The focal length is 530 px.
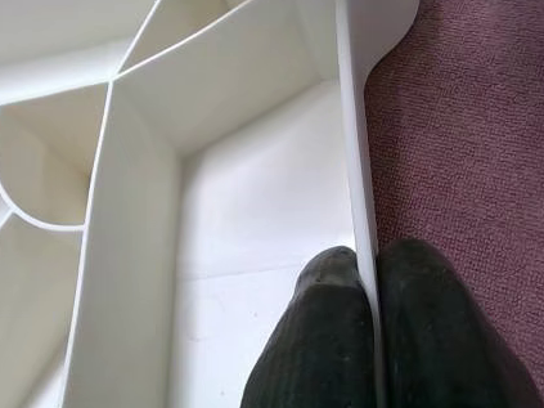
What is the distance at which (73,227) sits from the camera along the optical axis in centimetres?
13.7

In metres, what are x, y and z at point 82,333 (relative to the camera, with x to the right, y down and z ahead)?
(-0.039, 0.027, 0.112)

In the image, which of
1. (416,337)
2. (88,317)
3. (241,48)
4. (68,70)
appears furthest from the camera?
(68,70)

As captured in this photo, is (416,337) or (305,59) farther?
(305,59)

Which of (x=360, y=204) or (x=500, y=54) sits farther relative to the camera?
(x=500, y=54)

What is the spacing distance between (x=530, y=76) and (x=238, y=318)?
99 mm

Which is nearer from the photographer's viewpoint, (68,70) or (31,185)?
(31,185)

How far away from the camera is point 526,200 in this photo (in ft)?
0.395

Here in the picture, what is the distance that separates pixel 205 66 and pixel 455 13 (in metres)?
0.075

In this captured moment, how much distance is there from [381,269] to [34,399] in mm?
110

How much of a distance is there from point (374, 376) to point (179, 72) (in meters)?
0.099

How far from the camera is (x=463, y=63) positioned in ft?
0.470

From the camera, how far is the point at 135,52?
0.145m

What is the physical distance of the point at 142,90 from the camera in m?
0.140

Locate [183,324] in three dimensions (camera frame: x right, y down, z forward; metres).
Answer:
(-0.022, 0.031, 0.136)

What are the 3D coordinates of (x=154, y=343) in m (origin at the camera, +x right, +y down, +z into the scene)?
(-0.028, 0.034, 0.130)

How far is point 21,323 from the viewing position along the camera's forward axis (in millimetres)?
144

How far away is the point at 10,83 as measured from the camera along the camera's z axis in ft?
0.696

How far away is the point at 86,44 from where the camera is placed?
0.203 m

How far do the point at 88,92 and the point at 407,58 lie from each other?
8.8cm

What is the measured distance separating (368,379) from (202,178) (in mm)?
102

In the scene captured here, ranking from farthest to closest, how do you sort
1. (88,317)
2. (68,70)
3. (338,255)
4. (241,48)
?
(68,70) → (241,48) → (88,317) → (338,255)

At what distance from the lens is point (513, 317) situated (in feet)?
0.361
